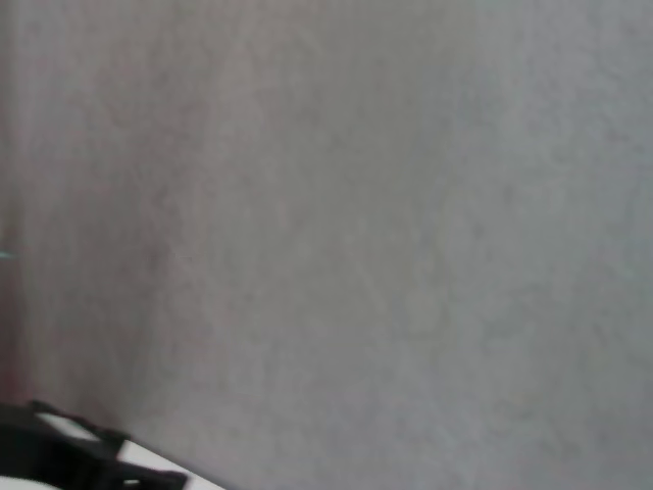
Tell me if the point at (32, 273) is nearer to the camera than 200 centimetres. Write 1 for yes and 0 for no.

1

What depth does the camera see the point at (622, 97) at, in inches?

Around 21.1 inches

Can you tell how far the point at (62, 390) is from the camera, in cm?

Around 96.3 centimetres

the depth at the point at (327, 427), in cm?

Around 68.3 centimetres

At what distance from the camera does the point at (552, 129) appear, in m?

Around 0.567 metres

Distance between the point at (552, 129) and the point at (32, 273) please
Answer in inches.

Around 33.4 inches

